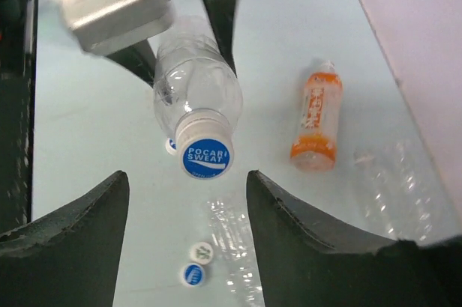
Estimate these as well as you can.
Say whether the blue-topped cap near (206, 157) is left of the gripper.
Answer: no
